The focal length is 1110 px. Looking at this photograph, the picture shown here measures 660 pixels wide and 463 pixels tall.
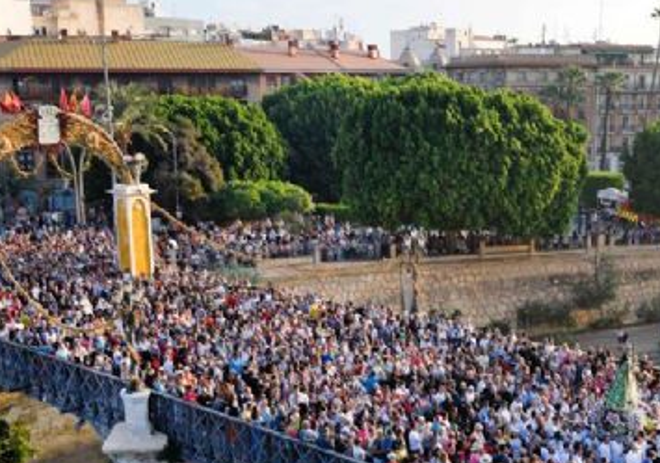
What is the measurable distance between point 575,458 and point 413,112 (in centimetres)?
2482

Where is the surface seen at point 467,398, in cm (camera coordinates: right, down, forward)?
(232, 282, 1849)

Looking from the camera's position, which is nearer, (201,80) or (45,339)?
(45,339)

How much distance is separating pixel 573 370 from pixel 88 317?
11295mm

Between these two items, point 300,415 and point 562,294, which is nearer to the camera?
point 300,415

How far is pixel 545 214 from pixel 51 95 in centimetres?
2954

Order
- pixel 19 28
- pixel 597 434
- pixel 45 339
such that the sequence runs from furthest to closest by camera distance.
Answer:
1. pixel 19 28
2. pixel 45 339
3. pixel 597 434

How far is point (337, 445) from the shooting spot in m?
16.0

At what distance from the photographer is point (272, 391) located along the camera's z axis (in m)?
18.8

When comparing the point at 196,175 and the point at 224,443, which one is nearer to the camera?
the point at 224,443

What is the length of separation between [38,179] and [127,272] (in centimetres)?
2781

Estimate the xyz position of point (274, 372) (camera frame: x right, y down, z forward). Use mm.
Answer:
(-1012, 2578, 20281)

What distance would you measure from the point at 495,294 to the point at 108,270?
1528cm

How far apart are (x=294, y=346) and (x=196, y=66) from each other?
4197cm

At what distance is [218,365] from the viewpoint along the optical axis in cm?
2077

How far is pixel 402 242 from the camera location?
133 feet

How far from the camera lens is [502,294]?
40621mm

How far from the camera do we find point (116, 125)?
40.2 m

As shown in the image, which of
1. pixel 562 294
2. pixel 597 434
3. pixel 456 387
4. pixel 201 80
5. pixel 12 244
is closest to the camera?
pixel 597 434

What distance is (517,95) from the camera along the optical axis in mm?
41086

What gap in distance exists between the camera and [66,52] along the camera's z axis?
2365 inches

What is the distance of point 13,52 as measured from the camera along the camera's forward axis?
2335 inches

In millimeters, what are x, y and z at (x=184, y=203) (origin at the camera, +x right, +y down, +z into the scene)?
(-5692, -1084, 44562)
